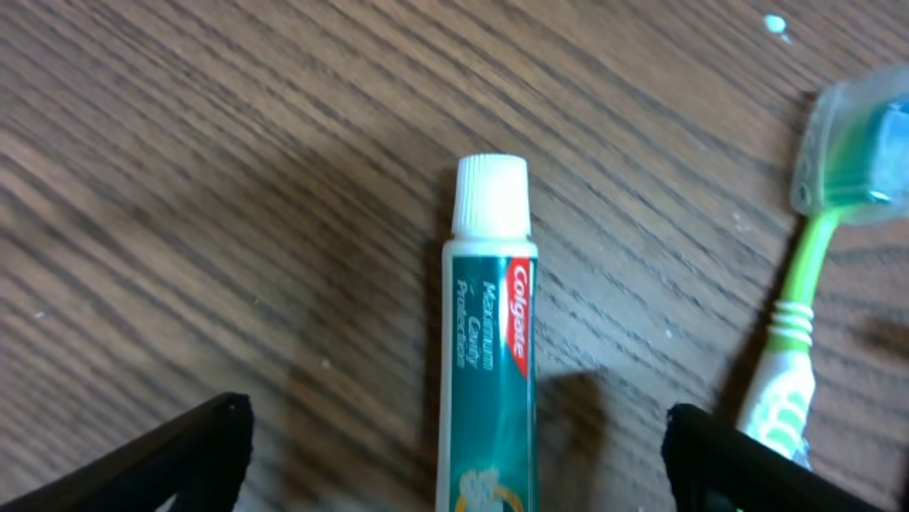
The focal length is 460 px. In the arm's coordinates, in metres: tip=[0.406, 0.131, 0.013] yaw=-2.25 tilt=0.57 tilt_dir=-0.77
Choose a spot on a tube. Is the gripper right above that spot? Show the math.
Tube: pixel (487, 421)
Going straight down, the gripper lands at: (451, 420)
Offset right in the image ≈ 0.008 m
Offset up in the image ≈ 0.000 m
Image right, in the arm's axes = (cos(yaw), sin(yaw)) = (cos(-2.25), sin(-2.25)) = (-0.628, -0.778)
Image up, in the arm's axes = (-sin(yaw), cos(yaw)) = (0.778, -0.628)
Move = offset right × image right + offset up × image up = 0.008 × (-0.628, -0.778) + 0.000 × (0.778, -0.628) = (-0.005, -0.006) m
Goal = tip + move = (0.406, 0.131) + (-0.005, -0.006) = (0.401, 0.125) m
Length of the move = √((-0.005)² + (-0.006)²) = 0.008 m
Lined up (within 0.02 m)? 0.008 < 0.02, so yes
